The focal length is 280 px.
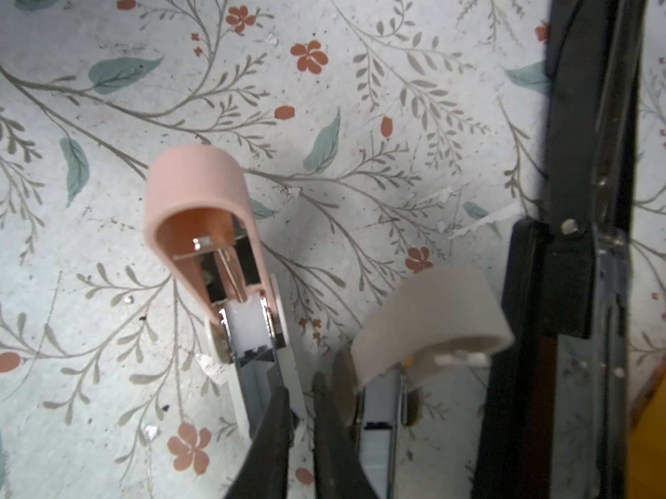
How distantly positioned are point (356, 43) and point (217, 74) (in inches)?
2.69

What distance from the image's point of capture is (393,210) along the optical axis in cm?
13.6

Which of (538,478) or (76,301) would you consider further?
(538,478)

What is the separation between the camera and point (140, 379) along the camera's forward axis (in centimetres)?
10.7

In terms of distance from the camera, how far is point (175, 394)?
11.0 cm

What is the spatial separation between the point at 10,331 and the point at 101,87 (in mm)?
100

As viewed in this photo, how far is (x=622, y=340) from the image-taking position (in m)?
0.122

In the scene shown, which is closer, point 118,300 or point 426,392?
point 118,300

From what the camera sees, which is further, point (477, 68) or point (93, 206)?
point (477, 68)

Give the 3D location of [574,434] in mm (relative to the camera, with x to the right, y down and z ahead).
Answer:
(90, 65, 118)

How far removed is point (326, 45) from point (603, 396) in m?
0.177

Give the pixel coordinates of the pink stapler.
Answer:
(199, 203)

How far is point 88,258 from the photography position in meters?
0.105

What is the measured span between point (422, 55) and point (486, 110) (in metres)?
0.042

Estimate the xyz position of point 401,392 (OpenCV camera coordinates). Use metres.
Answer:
(0.024, 0.049, 0.108)

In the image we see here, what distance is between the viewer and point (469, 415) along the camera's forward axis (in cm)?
13.8

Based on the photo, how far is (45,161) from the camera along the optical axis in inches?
4.05

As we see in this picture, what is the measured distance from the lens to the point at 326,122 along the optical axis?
0.430ft
